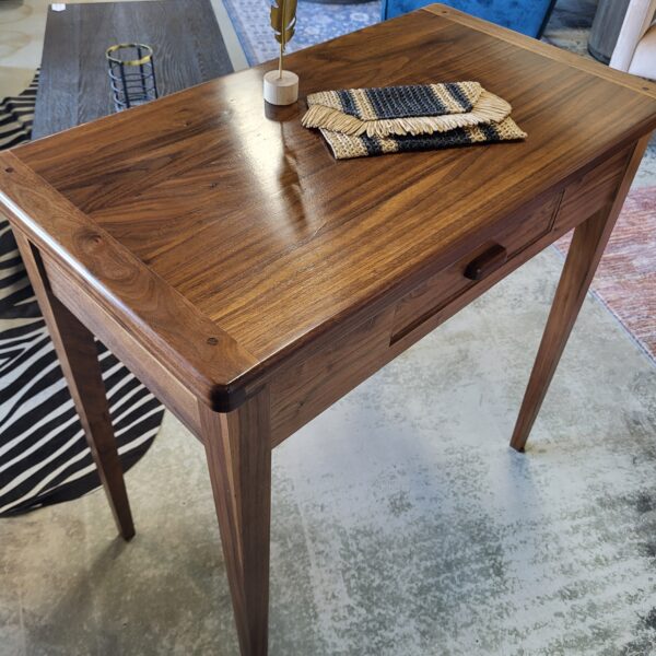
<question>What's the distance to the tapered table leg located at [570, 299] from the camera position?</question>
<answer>2033 mm</answer>
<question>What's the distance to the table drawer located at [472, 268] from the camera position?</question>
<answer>1597 mm</answer>
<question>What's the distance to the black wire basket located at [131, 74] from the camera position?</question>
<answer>2499 mm</answer>
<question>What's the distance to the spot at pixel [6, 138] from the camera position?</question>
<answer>3213 mm</answer>
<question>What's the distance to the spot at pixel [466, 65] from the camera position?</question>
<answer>1919 mm</answer>
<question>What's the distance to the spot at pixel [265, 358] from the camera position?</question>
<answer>1300 mm</answer>
